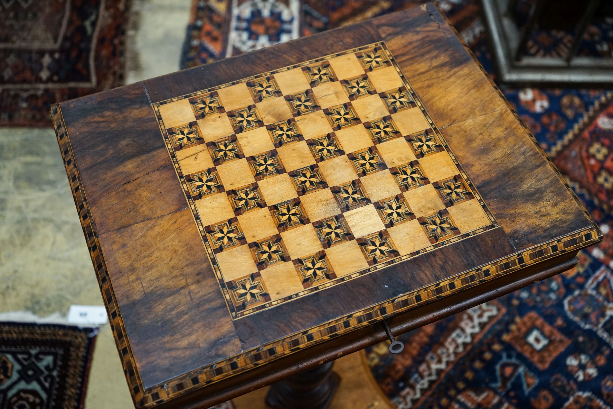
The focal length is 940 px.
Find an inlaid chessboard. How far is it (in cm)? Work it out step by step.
Location: (315, 176)
Edge pixels: (178, 174), (469, 179)
Size in pixels = sqrt((469 - 178)**2 + (179 - 174)**2) = 291 px
True size ~ 40.0 cm
Depth = focal length * true size / size in pixels = 940 * 40.0 / 291 = 129.2 cm
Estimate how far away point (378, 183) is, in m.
1.289
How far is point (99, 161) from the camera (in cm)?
128.4
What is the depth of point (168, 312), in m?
1.179
